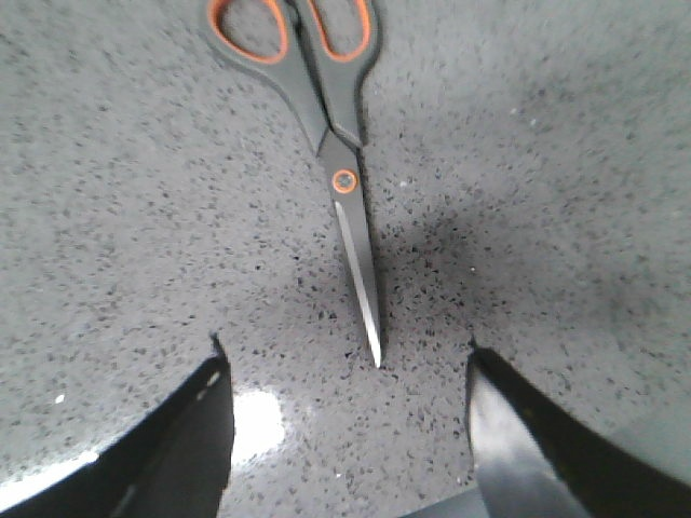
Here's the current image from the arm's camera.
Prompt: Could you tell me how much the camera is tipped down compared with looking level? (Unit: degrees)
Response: 84

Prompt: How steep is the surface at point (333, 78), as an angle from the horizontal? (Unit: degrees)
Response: 2

